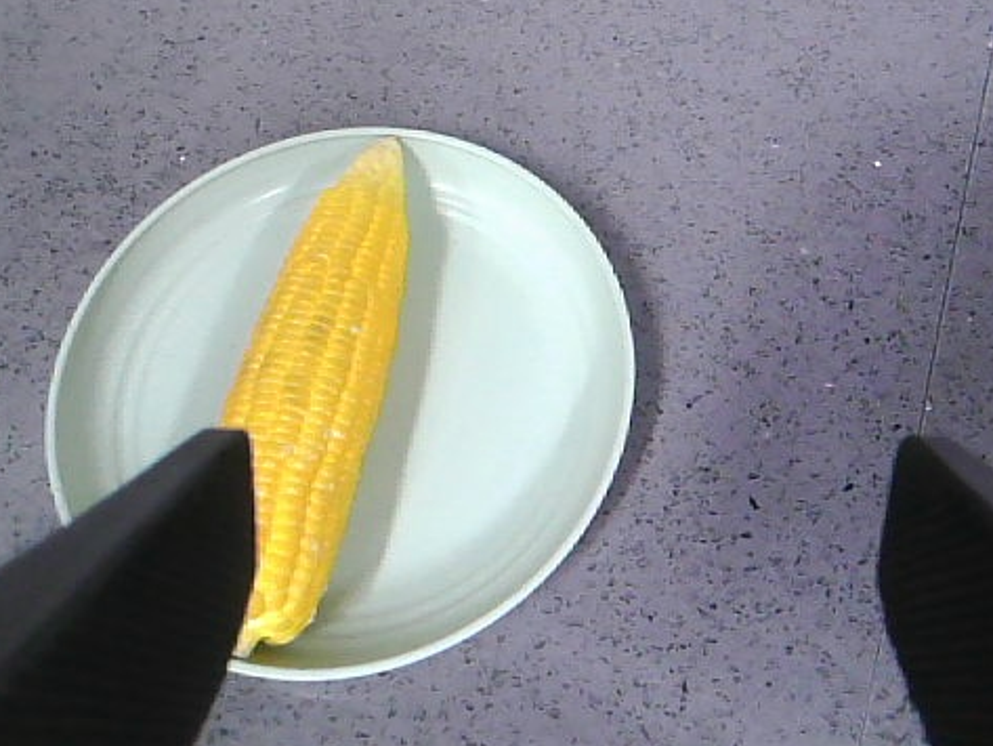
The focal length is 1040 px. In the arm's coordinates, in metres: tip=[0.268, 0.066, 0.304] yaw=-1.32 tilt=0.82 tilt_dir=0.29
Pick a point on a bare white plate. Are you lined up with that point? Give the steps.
Bare white plate: pixel (498, 444)
Going straight down, the gripper lands at: (596, 663)
Error right in the image ≈ -0.034 m
Error up in the image ≈ 0.070 m
Image right, in the arm's axes = (cos(yaw), sin(yaw)) = (cos(-1.32), sin(-1.32)) = (0.248, -0.969)
Image up, in the arm's axes = (-sin(yaw), cos(yaw)) = (0.969, 0.248)
Move = error right * image right + error up * image up = -0.034 * (0.248, -0.969) + 0.070 * (0.969, 0.248) = (0.059, 0.050) m
Target = tip + move = (0.268, 0.066) + (0.059, 0.050) = (0.327, 0.116) m
Length of the move = sqrt(0.059^2 + 0.050^2) = 0.077 m
Lined up (within 0.02 m)? 0.077 >= 0.02, so no
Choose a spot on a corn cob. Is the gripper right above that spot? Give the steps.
Corn cob: pixel (311, 381)
Going straight down, the gripper lands at: (596, 663)
Error right in the image ≈ -0.088 m
Error up in the image ≈ 0.078 m
Image right, in the arm's axes = (cos(yaw), sin(yaw)) = (cos(-1.32), sin(-1.32)) = (0.248, -0.969)
Image up, in the arm's axes = (-sin(yaw), cos(yaw)) = (0.969, 0.248)
Move = error right * image right + error up * image up = -0.088 * (0.248, -0.969) + 0.078 * (0.969, 0.248) = (0.054, 0.105) m
Target = tip + move = (0.268, 0.066) + (0.054, 0.105) = (0.322, 0.171) m
Length of the move = sqrt(0.054^2 + 0.105^2) = 0.118 m
Lined up (within 0.02 m)? 0.118 >= 0.02, so no
